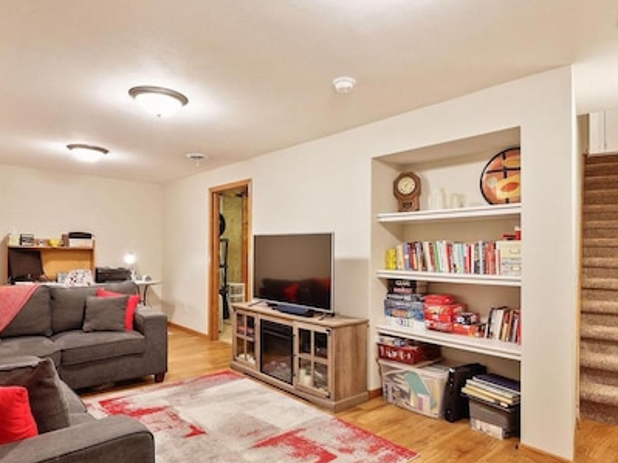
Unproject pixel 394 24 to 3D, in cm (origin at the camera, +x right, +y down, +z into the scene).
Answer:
(40, -96, 207)

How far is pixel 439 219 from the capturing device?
3.18 meters

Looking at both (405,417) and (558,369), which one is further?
(405,417)

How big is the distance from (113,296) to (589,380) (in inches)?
162

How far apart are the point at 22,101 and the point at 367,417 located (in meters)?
3.43

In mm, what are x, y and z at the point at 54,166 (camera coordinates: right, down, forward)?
(-3266, -807, 5552)

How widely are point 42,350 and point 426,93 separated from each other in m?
3.40

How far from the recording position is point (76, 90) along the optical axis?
2947 millimetres

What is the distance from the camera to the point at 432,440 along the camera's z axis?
2.62 metres

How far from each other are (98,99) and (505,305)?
330cm

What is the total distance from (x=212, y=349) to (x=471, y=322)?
319cm

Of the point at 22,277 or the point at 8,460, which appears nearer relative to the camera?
the point at 8,460

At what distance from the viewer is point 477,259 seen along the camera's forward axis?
115 inches

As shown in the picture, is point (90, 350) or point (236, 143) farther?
point (236, 143)

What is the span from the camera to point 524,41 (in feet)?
7.28

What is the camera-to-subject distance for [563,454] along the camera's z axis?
2.29 m

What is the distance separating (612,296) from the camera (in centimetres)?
366

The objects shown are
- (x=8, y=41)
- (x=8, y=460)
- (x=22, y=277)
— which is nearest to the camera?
(x=8, y=460)

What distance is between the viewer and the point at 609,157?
515 centimetres

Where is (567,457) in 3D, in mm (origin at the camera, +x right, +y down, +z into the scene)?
(1475, 1294, 2275)

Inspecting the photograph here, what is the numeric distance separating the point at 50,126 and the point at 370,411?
3.63 m

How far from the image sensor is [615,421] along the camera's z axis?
2.88 meters

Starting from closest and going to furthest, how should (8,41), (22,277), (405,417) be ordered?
(8,41), (405,417), (22,277)
